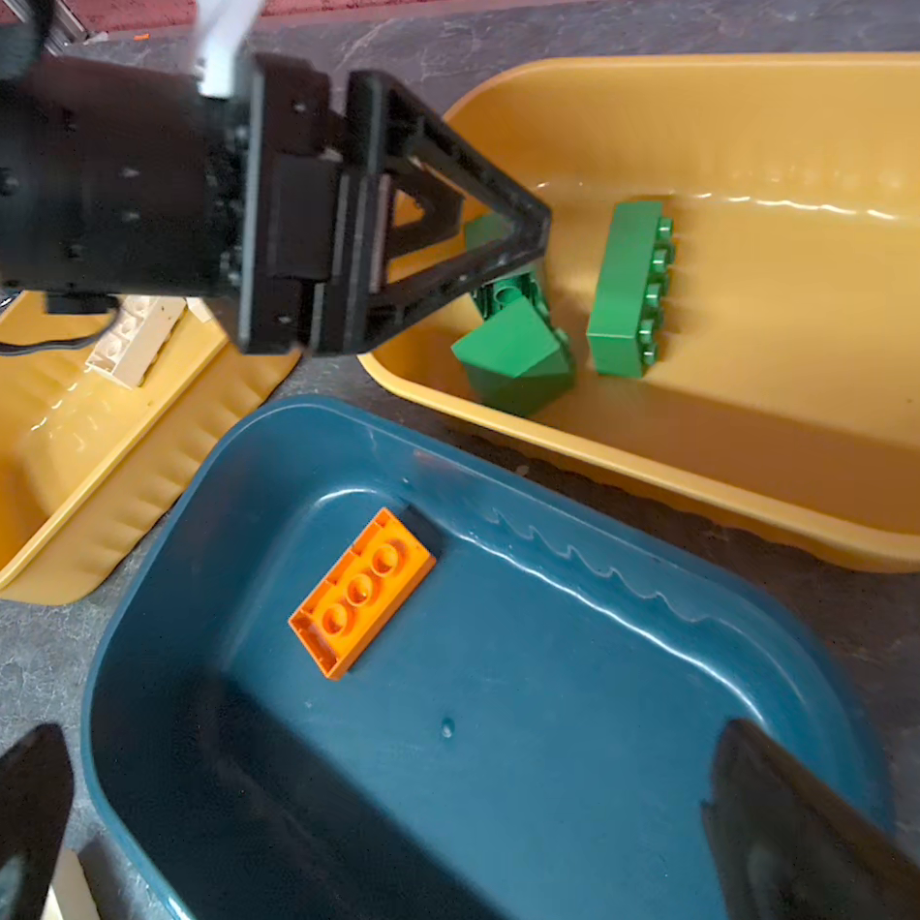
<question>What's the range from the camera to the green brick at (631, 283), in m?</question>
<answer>Approx. 0.266 m</answer>
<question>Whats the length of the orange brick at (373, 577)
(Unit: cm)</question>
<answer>Approx. 6.5 cm</answer>
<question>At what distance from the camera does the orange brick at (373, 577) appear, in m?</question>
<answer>Approx. 0.285 m</answer>
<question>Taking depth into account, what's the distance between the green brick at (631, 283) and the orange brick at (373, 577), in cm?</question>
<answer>Approx. 15.9 cm</answer>
